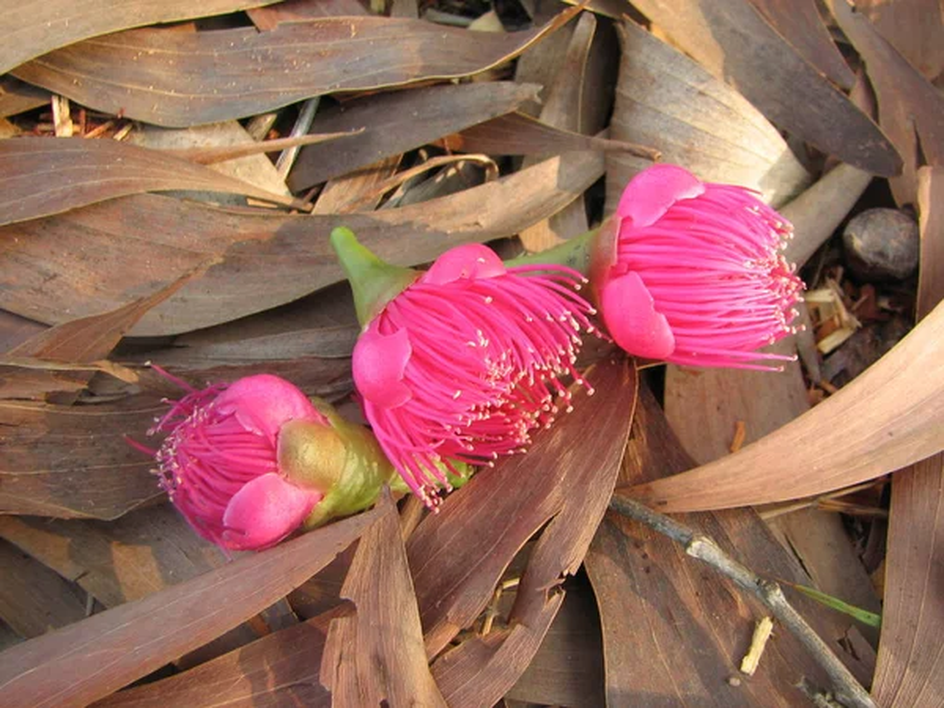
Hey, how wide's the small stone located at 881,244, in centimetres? Somewhere near 1.4 cm.
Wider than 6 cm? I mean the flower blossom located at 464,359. No
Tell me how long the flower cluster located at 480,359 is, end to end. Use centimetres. Roughly 12.1 cm at its longest.
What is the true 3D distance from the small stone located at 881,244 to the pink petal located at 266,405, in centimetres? It's about 13.2 cm.
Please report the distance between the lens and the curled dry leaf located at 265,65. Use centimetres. Maybe 27.8 cm.
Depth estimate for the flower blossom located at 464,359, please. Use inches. Roughly 9.5 in from the viewpoint.
